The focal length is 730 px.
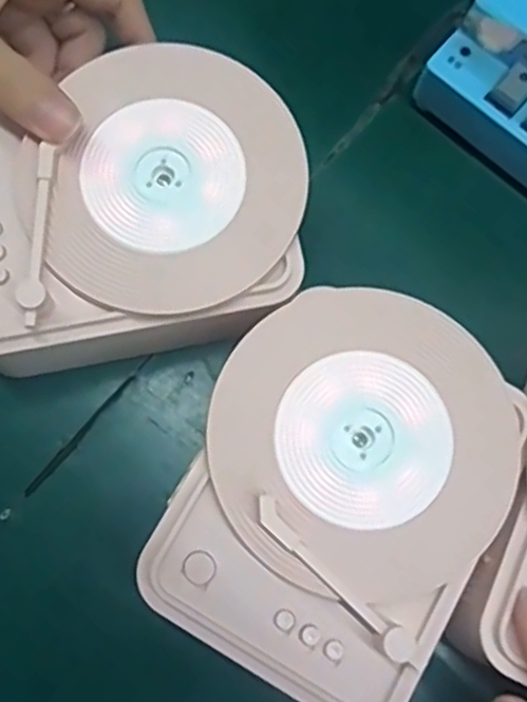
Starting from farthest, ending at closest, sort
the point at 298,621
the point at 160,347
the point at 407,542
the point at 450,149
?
the point at 450,149, the point at 160,347, the point at 407,542, the point at 298,621

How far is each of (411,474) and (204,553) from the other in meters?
0.073

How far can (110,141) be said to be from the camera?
261 millimetres

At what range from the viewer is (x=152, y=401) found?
0.290 metres

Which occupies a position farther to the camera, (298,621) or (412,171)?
(412,171)

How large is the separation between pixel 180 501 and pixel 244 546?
0.026m

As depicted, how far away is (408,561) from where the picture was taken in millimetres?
262

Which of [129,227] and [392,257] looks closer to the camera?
[129,227]

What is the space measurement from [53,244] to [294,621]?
0.150 meters

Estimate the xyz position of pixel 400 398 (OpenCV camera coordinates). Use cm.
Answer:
(4.6, 1.6, 24.7)

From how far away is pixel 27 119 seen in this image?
9.75 inches

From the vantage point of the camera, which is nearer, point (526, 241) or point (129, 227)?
point (129, 227)

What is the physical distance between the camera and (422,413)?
24.7cm

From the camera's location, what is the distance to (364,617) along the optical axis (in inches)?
9.06

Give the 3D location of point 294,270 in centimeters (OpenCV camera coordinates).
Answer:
(1.1, -2.9, 26.3)

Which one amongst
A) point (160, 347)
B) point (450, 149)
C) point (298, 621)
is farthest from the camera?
point (450, 149)

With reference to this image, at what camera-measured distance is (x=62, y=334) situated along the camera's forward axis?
250 mm

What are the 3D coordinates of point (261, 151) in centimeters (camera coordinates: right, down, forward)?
(-0.1, -7.5, 27.7)

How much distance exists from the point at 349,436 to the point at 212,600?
7.0 cm

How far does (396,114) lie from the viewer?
328 mm

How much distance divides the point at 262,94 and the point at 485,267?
0.468 feet

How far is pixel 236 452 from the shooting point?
0.242m

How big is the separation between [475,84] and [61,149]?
0.541ft
